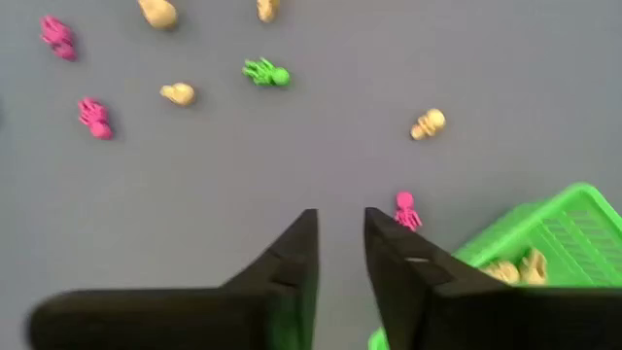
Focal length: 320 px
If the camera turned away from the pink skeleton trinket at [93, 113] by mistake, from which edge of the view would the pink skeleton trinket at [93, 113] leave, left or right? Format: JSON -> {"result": "left"}
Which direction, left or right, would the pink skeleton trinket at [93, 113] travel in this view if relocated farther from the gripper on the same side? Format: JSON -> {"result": "left"}
